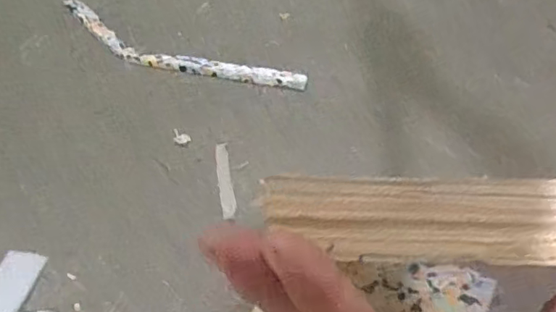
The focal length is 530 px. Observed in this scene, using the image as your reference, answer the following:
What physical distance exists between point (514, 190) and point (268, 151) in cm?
59.9

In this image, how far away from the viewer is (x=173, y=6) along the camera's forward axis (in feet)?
3.27

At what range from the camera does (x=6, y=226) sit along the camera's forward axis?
0.68 m

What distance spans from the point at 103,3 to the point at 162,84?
269 mm

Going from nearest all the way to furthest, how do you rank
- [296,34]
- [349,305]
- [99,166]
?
1. [349,305]
2. [99,166]
3. [296,34]

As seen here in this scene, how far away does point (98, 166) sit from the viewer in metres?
0.75

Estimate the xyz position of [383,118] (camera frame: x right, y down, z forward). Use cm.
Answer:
(15.6, -5.6, 79.7)

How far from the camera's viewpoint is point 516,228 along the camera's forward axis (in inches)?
6.67

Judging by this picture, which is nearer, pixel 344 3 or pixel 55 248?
pixel 55 248

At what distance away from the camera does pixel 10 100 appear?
838mm

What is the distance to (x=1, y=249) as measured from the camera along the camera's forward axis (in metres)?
0.65

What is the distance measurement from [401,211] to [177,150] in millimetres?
618

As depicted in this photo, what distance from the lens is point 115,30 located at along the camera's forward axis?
943 mm

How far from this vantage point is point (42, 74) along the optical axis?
34.43 inches

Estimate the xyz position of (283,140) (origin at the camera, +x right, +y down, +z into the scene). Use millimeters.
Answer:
(8, -23, 779)

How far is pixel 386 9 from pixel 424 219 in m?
0.88

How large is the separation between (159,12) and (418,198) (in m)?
0.90

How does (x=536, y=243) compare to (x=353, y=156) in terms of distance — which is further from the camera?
(x=353, y=156)

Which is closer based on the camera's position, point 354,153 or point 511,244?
point 511,244

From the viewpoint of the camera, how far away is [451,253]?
0.17 m

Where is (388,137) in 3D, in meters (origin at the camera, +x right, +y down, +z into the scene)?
(0.161, -0.026, 0.779)

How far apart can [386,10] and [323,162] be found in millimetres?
378

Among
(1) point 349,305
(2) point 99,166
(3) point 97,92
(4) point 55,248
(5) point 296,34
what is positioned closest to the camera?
(1) point 349,305
